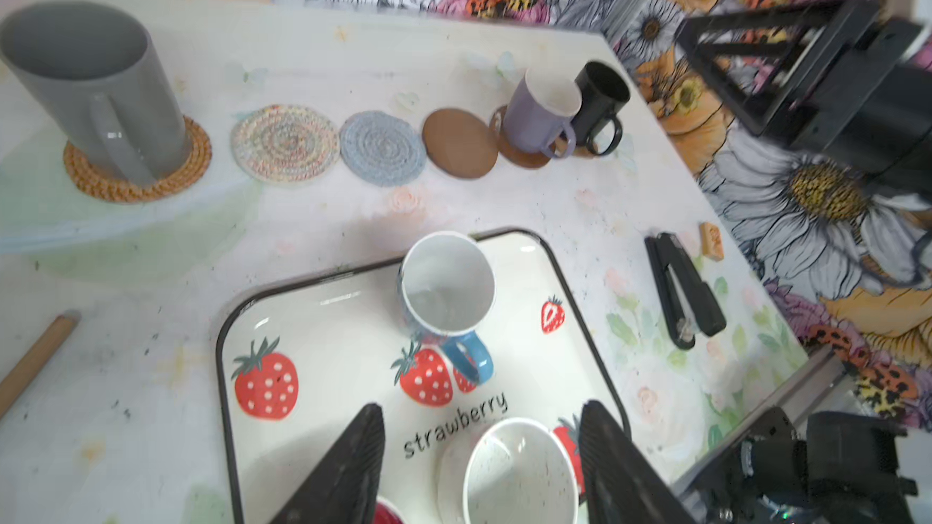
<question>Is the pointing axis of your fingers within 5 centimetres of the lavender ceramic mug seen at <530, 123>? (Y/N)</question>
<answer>N.</answer>
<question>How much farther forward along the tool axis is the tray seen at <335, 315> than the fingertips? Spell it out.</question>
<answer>Twenty-one centimetres.</answer>
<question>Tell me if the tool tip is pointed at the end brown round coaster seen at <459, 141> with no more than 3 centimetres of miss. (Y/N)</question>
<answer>N.</answer>
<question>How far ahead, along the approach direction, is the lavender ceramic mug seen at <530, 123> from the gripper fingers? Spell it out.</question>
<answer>Forty-three centimetres.</answer>
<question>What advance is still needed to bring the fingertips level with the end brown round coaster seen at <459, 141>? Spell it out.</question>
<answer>Forty-three centimetres.</answer>
